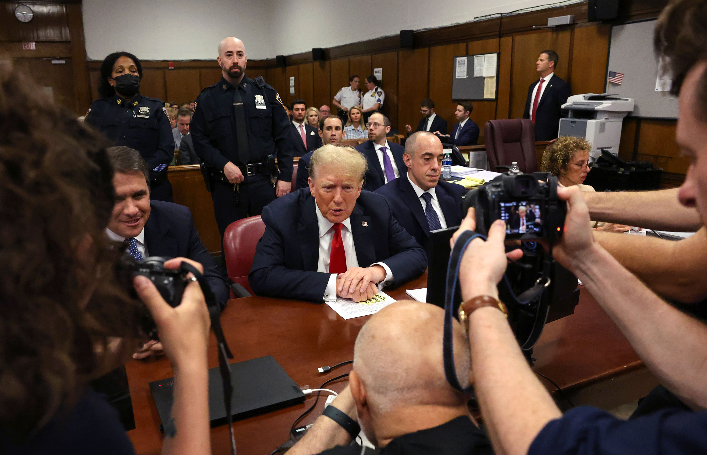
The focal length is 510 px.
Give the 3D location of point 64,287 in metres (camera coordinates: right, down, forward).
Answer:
(-0.37, 0.08, 0.66)

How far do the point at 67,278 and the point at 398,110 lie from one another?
9056 millimetres

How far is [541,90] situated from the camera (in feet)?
21.4

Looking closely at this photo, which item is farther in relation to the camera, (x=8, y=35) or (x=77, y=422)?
(x=8, y=35)

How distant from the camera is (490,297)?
82 cm

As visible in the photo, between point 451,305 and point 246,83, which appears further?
point 246,83

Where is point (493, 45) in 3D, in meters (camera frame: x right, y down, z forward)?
(2.00, -2.60, 7.29)

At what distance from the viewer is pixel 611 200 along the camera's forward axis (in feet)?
4.77

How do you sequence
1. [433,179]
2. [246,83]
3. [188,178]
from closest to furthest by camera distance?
1. [433,179]
2. [246,83]
3. [188,178]

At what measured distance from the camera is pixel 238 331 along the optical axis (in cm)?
175

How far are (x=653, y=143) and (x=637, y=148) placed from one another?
19 cm

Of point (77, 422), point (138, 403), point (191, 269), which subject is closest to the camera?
point (77, 422)

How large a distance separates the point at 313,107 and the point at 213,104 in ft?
18.3

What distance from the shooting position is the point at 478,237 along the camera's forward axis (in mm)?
919

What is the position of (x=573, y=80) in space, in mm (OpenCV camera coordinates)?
(2739, -1832, 6391)

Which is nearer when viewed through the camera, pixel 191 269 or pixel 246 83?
pixel 191 269

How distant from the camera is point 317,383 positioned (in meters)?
1.43

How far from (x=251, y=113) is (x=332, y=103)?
719 centimetres

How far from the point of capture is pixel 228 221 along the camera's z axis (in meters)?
4.14

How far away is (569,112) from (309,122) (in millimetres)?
4094

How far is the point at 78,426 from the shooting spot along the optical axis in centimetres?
64

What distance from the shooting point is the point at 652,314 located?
98 cm

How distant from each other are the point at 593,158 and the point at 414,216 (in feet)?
10.2
